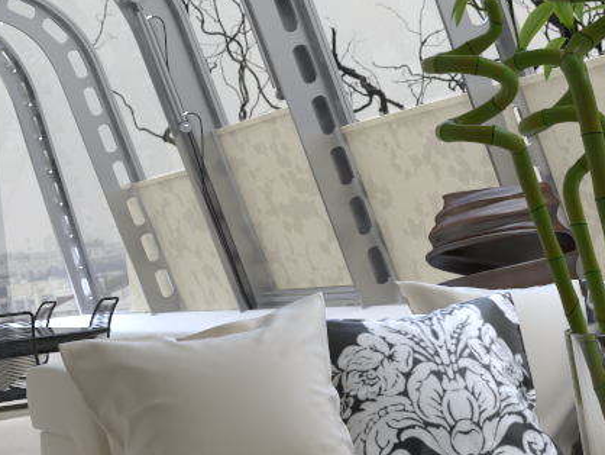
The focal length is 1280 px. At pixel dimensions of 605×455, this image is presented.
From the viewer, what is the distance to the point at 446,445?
9.05 ft

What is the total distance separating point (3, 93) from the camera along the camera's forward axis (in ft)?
36.1

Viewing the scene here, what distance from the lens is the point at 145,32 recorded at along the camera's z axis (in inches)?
320

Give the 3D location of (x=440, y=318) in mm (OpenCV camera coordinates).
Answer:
(322, 211, 2987)

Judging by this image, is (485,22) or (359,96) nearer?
(485,22)

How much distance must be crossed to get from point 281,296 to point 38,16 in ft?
9.82

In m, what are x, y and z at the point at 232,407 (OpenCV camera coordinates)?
(-0.14, 0.37, 2.61)

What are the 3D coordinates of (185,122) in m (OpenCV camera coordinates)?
(-0.75, -0.67, 8.23)

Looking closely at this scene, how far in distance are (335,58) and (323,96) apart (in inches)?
8.7

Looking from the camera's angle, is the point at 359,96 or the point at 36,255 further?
the point at 36,255

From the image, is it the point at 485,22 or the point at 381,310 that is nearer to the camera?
the point at 485,22

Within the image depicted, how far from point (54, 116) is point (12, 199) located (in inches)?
35.8

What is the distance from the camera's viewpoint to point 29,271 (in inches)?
450

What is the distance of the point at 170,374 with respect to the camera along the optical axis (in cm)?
266

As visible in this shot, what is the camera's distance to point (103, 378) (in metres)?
2.73

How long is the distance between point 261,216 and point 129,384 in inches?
220

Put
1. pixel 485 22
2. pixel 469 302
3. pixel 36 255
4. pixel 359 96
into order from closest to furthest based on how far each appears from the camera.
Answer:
1. pixel 469 302
2. pixel 485 22
3. pixel 359 96
4. pixel 36 255

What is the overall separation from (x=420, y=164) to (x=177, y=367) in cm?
406

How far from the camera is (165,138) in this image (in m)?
9.18

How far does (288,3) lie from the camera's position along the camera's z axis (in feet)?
23.3

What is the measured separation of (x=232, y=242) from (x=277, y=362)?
5.77 meters

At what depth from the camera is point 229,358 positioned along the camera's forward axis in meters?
2.69

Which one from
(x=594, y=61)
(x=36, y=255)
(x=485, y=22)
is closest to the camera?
(x=594, y=61)
